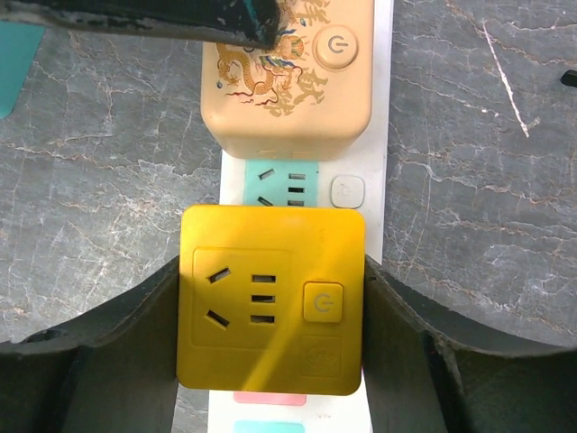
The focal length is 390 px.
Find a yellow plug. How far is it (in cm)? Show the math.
Location: (273, 259)
Edge pixels: (267, 391), (273, 207)
Apparent size = sqrt((273 - 267)^2 + (391 - 207)^2) = 184 px
True size ≈ 5.7 cm
Distance = focal length * true size / apparent size = 390 * 5.7 / 184 = 12.1 cm
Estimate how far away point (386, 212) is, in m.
0.212
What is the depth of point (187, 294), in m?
0.123
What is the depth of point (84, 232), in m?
0.212
